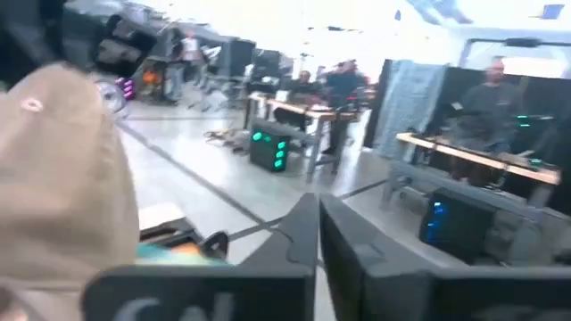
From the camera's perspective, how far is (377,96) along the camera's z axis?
453.2 cm

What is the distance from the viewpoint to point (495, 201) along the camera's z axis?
7.673 feet

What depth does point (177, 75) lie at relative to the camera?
5.382m

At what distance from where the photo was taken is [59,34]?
7.41 inches

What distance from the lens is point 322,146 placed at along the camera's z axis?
402.9cm

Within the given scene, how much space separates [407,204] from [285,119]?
183.6cm

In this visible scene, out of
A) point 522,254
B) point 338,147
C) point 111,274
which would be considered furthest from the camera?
point 338,147

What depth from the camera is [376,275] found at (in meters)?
0.054

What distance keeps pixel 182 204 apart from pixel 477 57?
3496 mm

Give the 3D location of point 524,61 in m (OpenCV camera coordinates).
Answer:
(2.429, -0.986, 2.922)

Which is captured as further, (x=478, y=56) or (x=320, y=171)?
(x=320, y=171)

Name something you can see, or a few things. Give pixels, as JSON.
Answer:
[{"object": "tan hat", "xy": [62, 186]}]

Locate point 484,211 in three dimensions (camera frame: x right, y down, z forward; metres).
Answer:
(1.585, 0.421, 2.295)

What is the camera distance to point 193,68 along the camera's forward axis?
17.307ft

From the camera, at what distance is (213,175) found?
325.6cm

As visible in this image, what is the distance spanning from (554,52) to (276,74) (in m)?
3.021

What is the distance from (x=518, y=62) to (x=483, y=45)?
41.2 centimetres

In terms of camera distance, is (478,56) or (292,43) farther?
(292,43)
